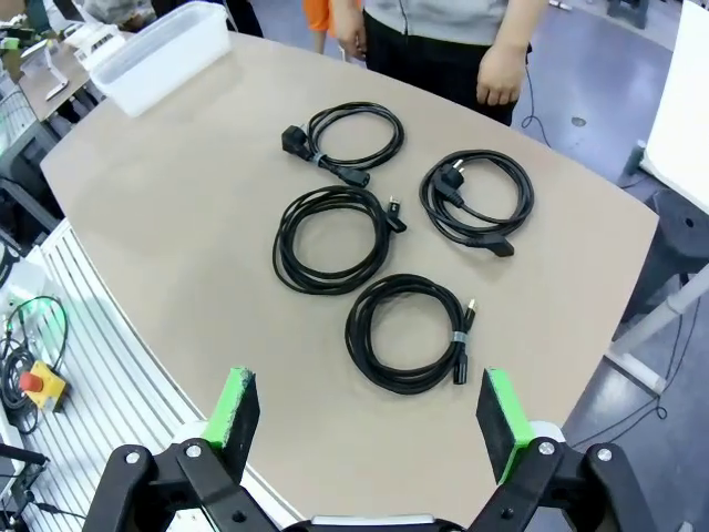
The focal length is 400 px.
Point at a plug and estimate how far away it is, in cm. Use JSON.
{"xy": [449, 177], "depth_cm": 51.0}
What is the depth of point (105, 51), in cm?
109.5
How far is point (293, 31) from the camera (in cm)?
247.3
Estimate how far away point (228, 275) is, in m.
0.525
